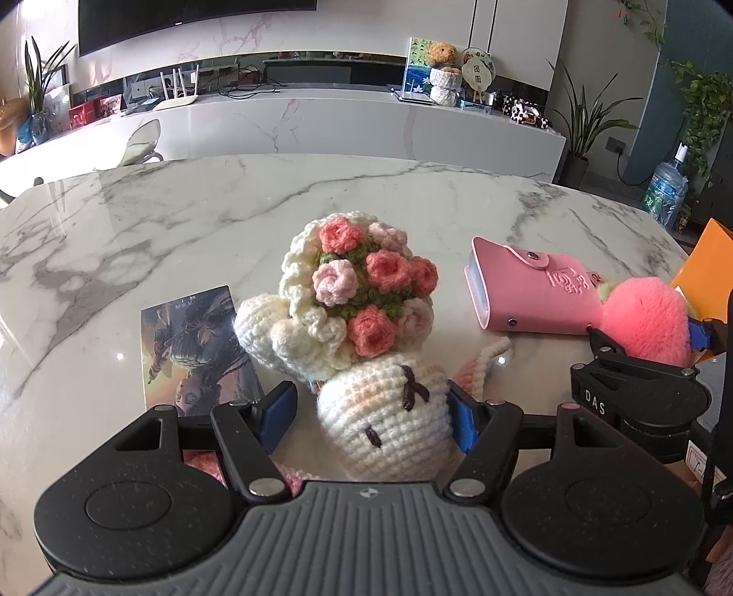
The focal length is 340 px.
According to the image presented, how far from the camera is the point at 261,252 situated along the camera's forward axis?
244 mm

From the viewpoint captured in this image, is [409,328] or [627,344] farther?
[627,344]

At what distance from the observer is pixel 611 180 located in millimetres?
1691

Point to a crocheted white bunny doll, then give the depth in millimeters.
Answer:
[385,427], 103 millimeters

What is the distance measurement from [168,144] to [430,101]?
44.76 inches

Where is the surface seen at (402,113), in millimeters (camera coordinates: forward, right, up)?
(1201, 132, 767)

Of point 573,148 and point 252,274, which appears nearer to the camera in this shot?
point 252,274

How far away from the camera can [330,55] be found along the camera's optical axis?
1.228 metres

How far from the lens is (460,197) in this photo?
34.4 centimetres

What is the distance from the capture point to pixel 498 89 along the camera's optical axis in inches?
52.46

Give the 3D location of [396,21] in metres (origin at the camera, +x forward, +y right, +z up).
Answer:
(1.097, 0.118, 1.235)

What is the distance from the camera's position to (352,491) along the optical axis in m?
0.061

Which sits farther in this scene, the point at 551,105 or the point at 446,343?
the point at 551,105

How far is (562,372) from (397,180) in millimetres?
261

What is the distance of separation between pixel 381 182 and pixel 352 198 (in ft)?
0.179

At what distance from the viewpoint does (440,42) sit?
1.147 m

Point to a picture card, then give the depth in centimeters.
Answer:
(193, 349), 14.9 centimeters

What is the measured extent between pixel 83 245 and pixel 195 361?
22.7 cm

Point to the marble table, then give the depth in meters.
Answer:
(229, 220), 0.272 meters

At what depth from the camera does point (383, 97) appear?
1.233 m
